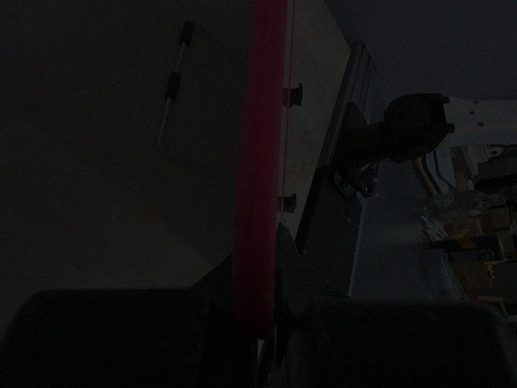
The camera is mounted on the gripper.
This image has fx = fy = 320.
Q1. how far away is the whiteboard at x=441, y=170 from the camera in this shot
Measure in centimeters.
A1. 90.3 cm

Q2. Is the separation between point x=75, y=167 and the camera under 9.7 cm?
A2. Nope

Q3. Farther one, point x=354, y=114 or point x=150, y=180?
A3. Point x=354, y=114

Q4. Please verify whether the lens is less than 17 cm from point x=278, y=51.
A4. Yep

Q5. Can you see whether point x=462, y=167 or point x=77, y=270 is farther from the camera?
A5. Point x=462, y=167

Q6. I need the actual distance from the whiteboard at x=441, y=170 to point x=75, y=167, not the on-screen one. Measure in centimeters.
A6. 94.5 cm

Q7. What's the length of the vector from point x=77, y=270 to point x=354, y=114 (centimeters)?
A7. 50.6 cm

